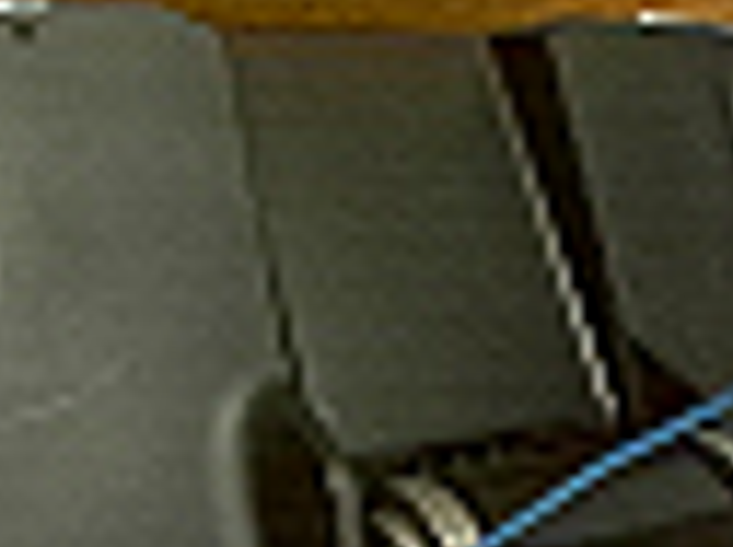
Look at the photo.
> How far does the point at [471, 401] lie from the point of view of this shot? Reply in plain English.
Looking through the camera, the point at [471, 401] is about 21.2 in away.
> how far apart the point at [482, 52] and the point at [436, 308]
Reply in plain English.
distance from the point at [482, 52] to the point at [436, 308] is roughly 6.9 in
> Camera-to-point at [482, 52] range? Reply in plain English.
Judging by eye, the point at [482, 52] is 25.2 in from the camera.
> Report the depth value at the point at [168, 180]. Reply in plain English.
The range from the camera to the point at [168, 180] is 19.1 in.
> What's the difference between how far the point at [645, 110] is and how far the point at [29, 471] is from the camera? Reply in plain English.
With the point at [29, 471] set to zero depth, the point at [645, 110] sits at 7.4 in.
> Not the pixel distance, the real one: how far is the point at [98, 98] from the point at [471, 401]? Reply in plain English.
As the crow flies, the point at [98, 98] to the point at [471, 401] is 9.2 in.
> camera to the point at [436, 308] distance pls
Reply in plain English.
The distance between the lens and the point at [436, 308] is 21.8 in.
